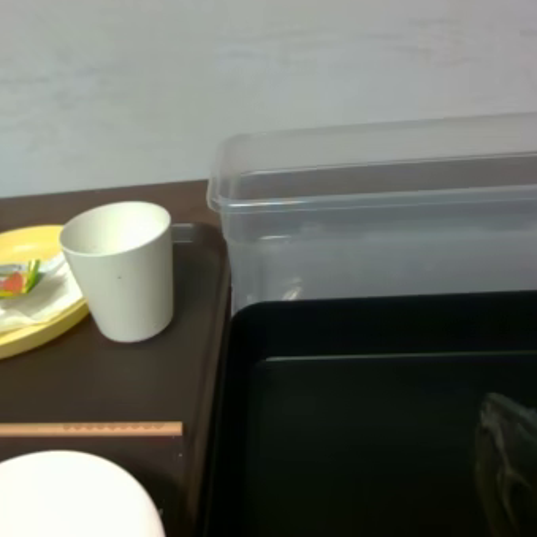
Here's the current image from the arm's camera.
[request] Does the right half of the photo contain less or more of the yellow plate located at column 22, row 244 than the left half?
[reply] less
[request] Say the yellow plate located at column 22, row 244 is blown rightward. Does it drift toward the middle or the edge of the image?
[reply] the middle
